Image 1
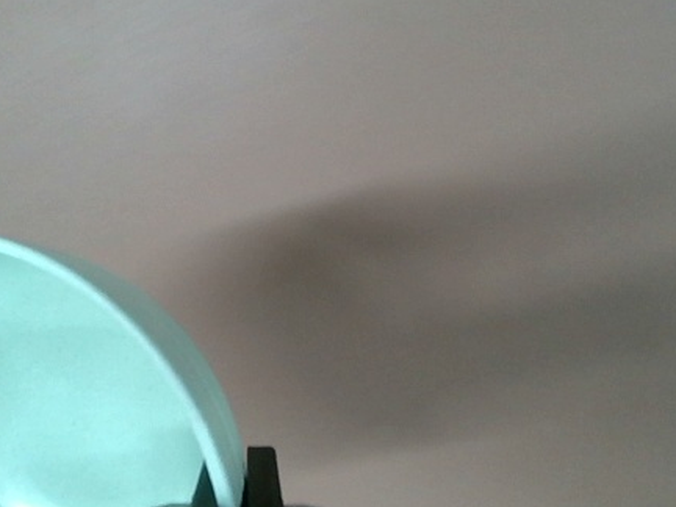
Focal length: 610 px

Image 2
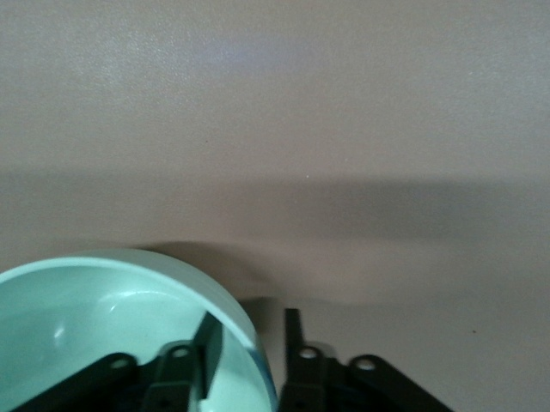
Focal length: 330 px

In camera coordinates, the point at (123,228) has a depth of 168mm.
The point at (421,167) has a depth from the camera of 159mm.
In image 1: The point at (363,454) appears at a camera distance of 337mm.
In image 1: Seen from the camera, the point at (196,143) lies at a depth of 297mm.
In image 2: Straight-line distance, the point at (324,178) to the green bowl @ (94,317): 134mm.
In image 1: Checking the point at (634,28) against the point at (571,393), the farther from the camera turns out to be the point at (571,393).
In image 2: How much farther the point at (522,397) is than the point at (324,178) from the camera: 26mm.
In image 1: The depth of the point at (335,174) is 298mm.
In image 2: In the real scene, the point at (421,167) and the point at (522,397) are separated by 147mm, point to point.
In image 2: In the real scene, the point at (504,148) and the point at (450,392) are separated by 137mm, point to point.
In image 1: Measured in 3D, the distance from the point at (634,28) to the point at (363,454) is 247mm.
